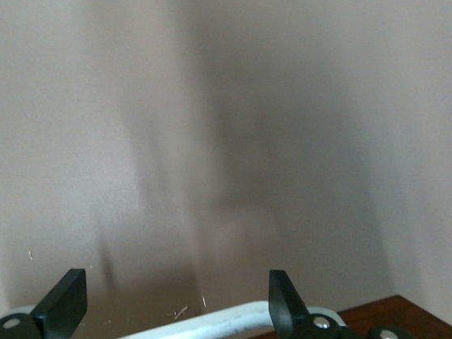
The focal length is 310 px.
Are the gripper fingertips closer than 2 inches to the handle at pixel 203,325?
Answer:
yes
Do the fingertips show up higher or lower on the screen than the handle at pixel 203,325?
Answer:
higher
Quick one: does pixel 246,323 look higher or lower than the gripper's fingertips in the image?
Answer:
lower
